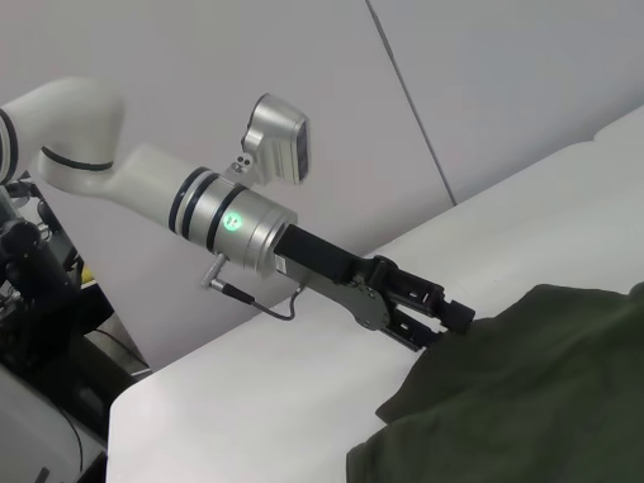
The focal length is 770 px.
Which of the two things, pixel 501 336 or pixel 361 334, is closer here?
pixel 501 336

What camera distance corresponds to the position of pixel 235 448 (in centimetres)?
63.1

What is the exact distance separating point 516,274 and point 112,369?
1494mm

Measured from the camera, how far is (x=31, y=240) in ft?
5.115

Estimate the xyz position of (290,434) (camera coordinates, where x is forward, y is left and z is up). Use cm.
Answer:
(60.9, 2.5, -15.2)

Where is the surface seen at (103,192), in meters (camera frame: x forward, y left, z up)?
(0.574, 0.164, 0.037)

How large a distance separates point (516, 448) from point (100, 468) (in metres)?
0.407

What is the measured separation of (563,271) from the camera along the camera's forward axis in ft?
2.065

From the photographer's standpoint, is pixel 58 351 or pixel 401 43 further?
pixel 58 351

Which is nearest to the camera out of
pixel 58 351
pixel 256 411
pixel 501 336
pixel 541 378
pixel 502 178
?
pixel 541 378

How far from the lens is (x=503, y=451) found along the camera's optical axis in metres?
0.465

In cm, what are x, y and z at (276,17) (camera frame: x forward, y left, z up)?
(76.9, 4.5, 22.6)

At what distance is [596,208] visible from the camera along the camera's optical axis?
697 millimetres

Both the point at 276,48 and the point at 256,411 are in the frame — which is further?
the point at 276,48

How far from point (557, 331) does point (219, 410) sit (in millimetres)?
314

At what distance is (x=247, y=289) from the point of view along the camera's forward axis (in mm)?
874

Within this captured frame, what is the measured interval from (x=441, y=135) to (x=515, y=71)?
10.4cm

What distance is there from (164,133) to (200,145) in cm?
3.9

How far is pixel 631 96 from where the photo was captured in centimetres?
88.9

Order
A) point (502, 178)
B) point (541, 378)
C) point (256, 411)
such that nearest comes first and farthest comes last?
1. point (541, 378)
2. point (256, 411)
3. point (502, 178)

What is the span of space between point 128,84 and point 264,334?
0.289 meters

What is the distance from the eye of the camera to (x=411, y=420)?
513 millimetres

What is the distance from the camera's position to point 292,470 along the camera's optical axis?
0.567m
